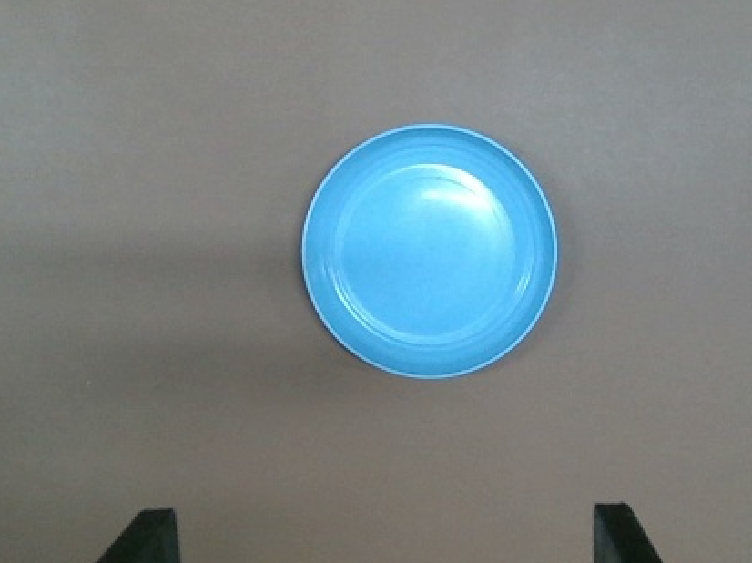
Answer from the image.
Tell me how far into the scene the blue plate seen at (428,235) sits, measured from the camera. Answer in a sentence. Answer: Seen from the camera, the blue plate seen at (428,235) lies at a depth of 56.3 centimetres.
L/R offset to the blue plate seen at (428,235) from the tips? Answer in a sentence. Answer: The lateral move that lines the hand up with the blue plate seen at (428,235) is 0.9 centimetres to the right.
